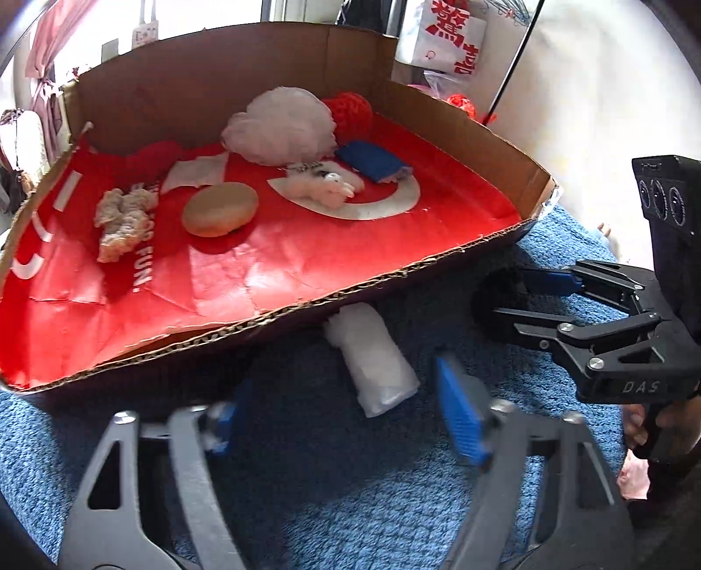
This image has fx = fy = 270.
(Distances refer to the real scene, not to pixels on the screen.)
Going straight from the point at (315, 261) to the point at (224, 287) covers 5 cm.
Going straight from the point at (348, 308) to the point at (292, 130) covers 16 cm.
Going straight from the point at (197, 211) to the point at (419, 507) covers 20 cm.
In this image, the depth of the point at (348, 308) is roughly 11 cm.
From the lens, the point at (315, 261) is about 15 cm away.
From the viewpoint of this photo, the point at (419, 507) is 8 cm away.
